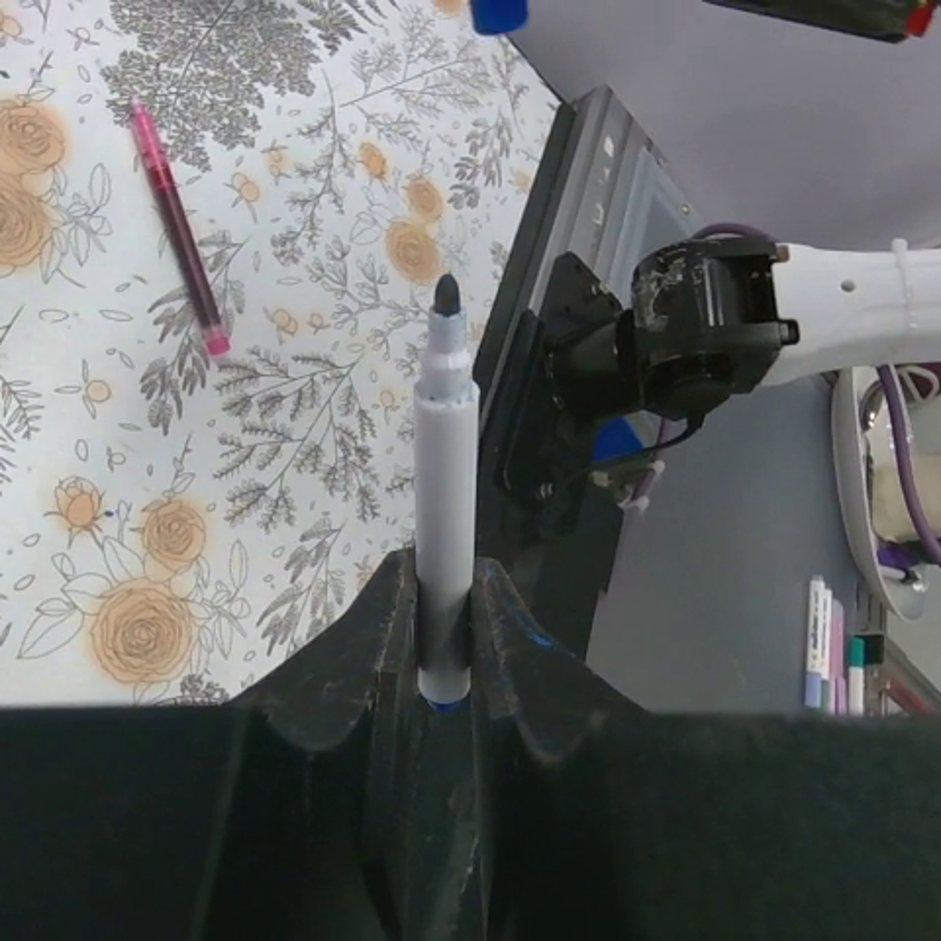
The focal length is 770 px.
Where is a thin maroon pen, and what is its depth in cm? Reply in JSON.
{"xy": [146, 132], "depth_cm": 33.7}
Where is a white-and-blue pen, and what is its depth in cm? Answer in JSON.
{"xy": [447, 396], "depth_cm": 10.2}
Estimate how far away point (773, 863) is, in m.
0.030
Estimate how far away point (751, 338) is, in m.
0.384
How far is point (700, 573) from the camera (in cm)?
58.4
